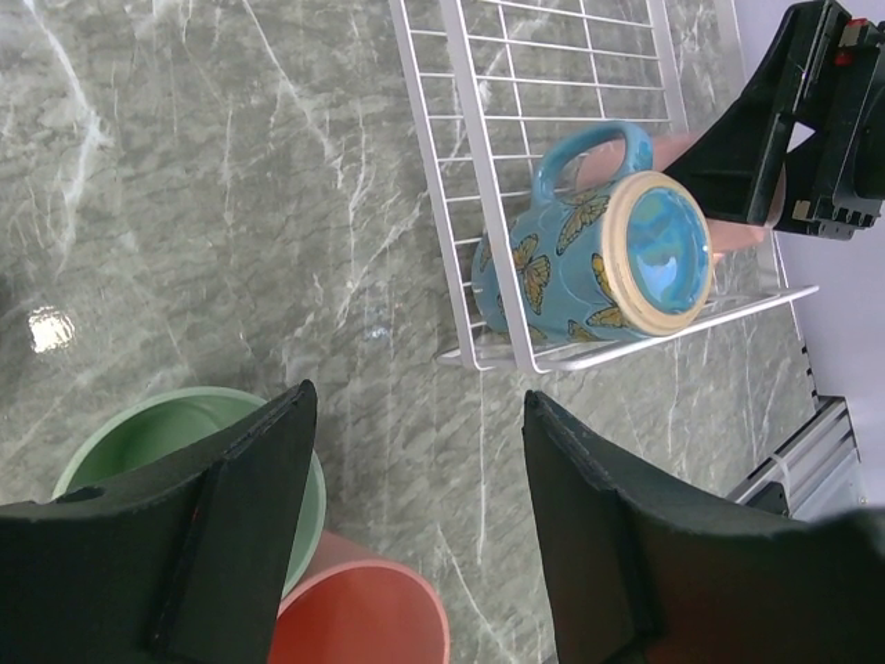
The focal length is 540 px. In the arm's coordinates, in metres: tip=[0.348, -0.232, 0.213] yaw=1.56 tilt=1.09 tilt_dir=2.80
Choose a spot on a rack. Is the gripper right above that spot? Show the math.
Rack: at (505, 76)
Going straight down, the gripper lands at: (255, 395)
Gap right in the image ≈ 0.176 m
Gap up in the image ≈ 0.252 m
Image right, in the arm's axes = (cos(yaw), sin(yaw)) = (cos(1.56), sin(1.56)) = (0.011, 1.000)
Image up, in the arm's axes = (-sin(yaw), cos(yaw)) = (-1.000, 0.011)
Move = gap right × image right + gap up × image up = 0.176 × (0.011, 1.000) + 0.252 × (-1.000, 0.011) = (-0.250, 0.179) m
Target = tip + move = (0.348, -0.232) + (-0.250, 0.179) = (0.098, -0.053) m
Distance to move = √((-0.250)² + 0.179²) = 0.307 m
Lined up (within 0.02 m)? 0.307 ≥ 0.02, so no
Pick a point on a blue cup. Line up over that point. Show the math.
Blue cup: at (613, 263)
Going straight down, the gripper lands at: (255, 395)
Gap right in the image ≈ 0.119 m
Gap up in the image ≈ 0.062 m
Image right, in the arm's axes = (cos(yaw), sin(yaw)) = (cos(1.56), sin(1.56)) = (0.011, 1.000)
Image up, in the arm's axes = (-sin(yaw), cos(yaw)) = (-1.000, 0.011)
Move = gap right × image right + gap up × image up = 0.119 × (0.011, 1.000) + 0.062 × (-1.000, 0.011) = (-0.061, 0.120) m
Target = tip + move = (0.348, -0.232) + (-0.061, 0.120) = (0.287, -0.112) m
Distance to move = √((-0.061)² + 0.120²) = 0.135 m
Lined up before moving (within 0.02 m)? 0.135 ≥ 0.02, so no
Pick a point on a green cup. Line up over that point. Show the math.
Green cup: at (170, 421)
Going straight down, the gripper lands at: (255, 395)
Gap right in the image ≈ -0.045 m
Gap up in the image ≈ -0.014 m
Image right, in the arm's axes = (cos(yaw), sin(yaw)) = (cos(1.56), sin(1.56)) = (0.011, 1.000)
Image up, in the arm's axes = (-sin(yaw), cos(yaw)) = (-1.000, 0.011)
Move = gap right × image right + gap up × image up = -0.045 × (0.011, 1.000) + (-0.014) × (-1.000, 0.011) = (0.014, -0.045) m
Target = tip + move = (0.348, -0.232) + (0.014, -0.045) = (0.362, -0.277) m
Distance to move = √(0.014² + (-0.045)²) = 0.047 m
Lined up before moving (within 0.02 m)? 0.047 ≥ 0.02, so no
